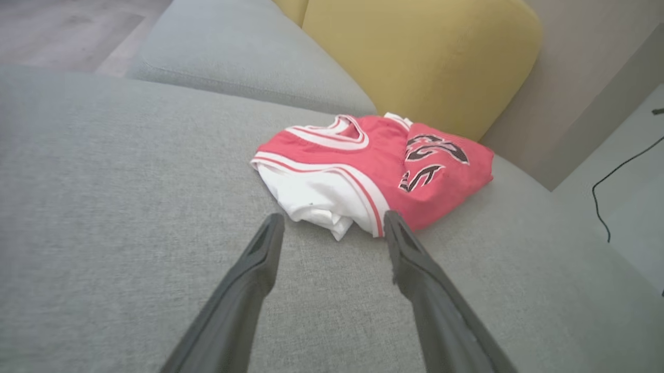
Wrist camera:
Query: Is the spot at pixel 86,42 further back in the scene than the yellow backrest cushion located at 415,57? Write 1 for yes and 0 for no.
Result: 1
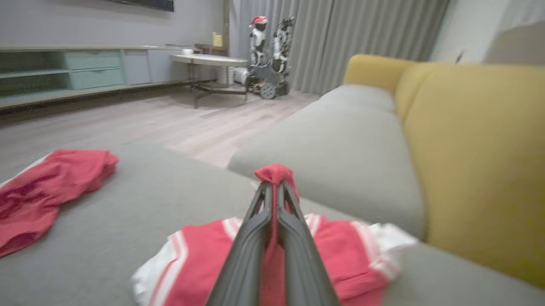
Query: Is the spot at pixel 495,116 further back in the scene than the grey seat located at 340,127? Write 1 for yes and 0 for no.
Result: 0
